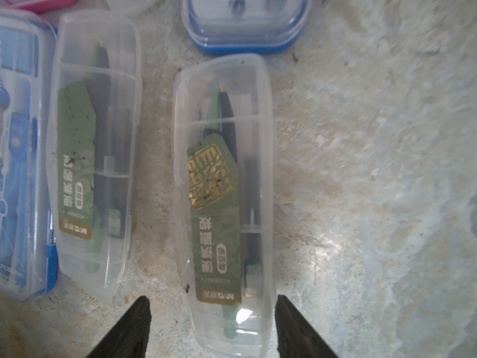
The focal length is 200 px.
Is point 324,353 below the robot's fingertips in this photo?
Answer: Yes.
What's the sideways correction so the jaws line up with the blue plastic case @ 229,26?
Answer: Right: 0.7 centimetres.
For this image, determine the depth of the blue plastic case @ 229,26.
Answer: 8.1 centimetres.
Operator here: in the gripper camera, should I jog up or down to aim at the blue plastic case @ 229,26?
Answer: Up.
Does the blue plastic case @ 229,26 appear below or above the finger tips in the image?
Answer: Above.
